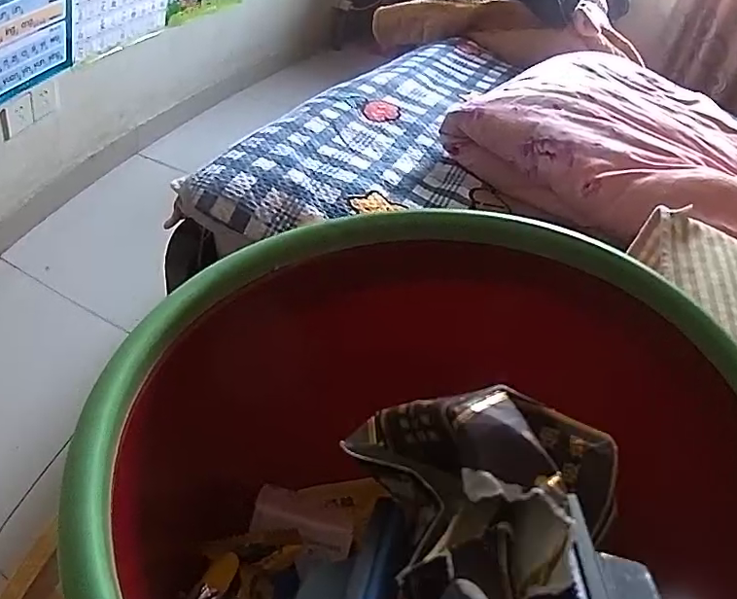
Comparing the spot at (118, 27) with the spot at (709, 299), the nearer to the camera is the spot at (709, 299).
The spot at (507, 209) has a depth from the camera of 1002 millimetres.
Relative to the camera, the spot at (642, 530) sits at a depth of 233 millimetres.
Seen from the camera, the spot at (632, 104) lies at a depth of 1089 millimetres.
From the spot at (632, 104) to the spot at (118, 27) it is 1356 millimetres.
